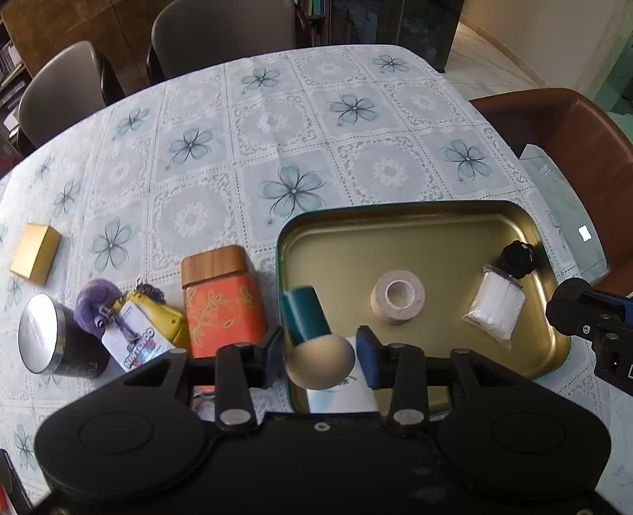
Range to pixel (100,113)? I need it in m. No need to be exact. Digits only. Answer: 0.44
Tell me the distance from the viewpoint to pixel (130,341). I need it in m. No need to be exact. Digits only. Answer: 0.20
Estimate the distance between the camera and pixel (304,8). I need it in m. No need to be exact. Digits only. Answer: 1.16
Find the difference in distance from the camera, pixel (565,235) versus pixel (376,218). I need it in m. No need to be exact. Digits only. Answer: 0.88
